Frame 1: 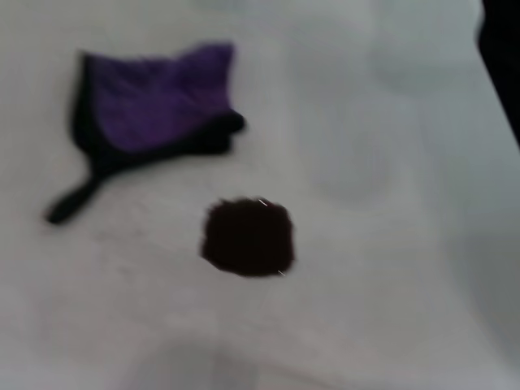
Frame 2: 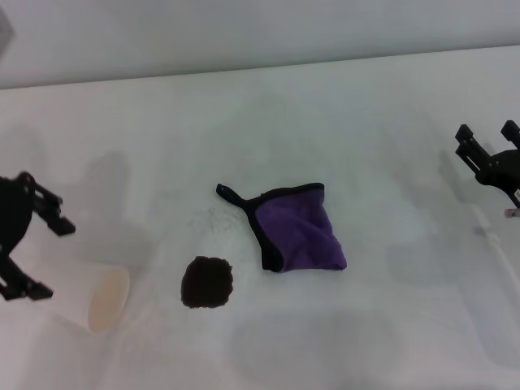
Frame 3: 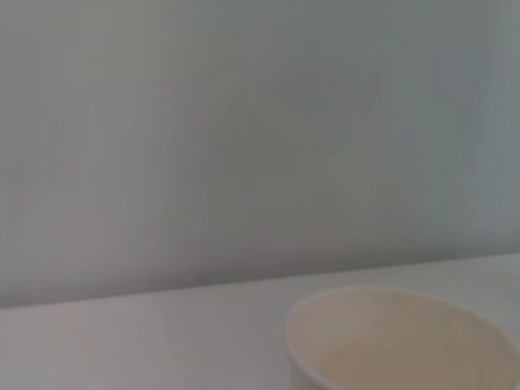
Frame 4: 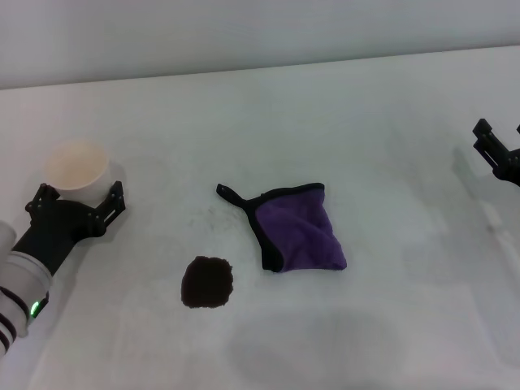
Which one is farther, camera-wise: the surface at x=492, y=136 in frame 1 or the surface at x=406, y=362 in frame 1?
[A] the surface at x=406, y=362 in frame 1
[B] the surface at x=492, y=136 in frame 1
B
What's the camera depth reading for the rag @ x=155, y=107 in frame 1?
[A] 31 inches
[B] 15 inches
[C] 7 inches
B
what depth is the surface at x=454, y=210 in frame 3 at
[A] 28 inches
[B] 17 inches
B
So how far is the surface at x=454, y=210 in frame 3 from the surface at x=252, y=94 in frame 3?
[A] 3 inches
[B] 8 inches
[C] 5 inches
B
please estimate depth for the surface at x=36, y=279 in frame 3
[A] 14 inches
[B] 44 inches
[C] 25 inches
A
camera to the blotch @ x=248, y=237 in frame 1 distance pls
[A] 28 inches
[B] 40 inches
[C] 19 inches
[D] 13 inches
D
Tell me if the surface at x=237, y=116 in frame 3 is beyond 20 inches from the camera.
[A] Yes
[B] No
B
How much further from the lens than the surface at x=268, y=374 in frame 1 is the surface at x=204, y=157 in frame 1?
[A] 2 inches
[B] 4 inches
A
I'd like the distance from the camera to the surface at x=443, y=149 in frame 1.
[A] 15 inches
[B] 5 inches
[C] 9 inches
A
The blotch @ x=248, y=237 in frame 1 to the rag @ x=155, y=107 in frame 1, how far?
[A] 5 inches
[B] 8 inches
A
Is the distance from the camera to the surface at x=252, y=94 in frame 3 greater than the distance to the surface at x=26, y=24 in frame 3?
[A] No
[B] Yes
B
